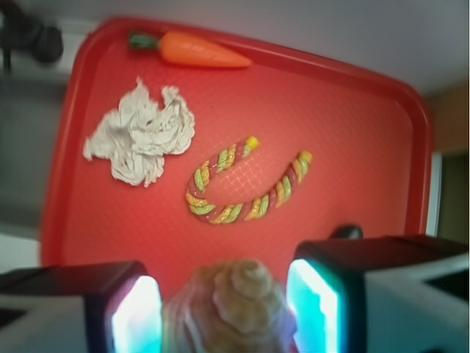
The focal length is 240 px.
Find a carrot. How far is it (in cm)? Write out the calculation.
Position in the image: (194, 48)
Edge pixels: (129, 41), (247, 57)
Size in the image = √((247 - 129)² + (57 - 41)²) = 119 px
True size ≈ 11.6 cm
Distance from the camera = focal length · true size / size in the image = 240 · 11.6 / 119 = 23.4 cm
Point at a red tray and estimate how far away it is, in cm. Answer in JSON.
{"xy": [353, 126], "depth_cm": 26.2}
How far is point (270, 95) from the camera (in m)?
0.252
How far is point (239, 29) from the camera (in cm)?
23.3
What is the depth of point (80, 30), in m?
0.236
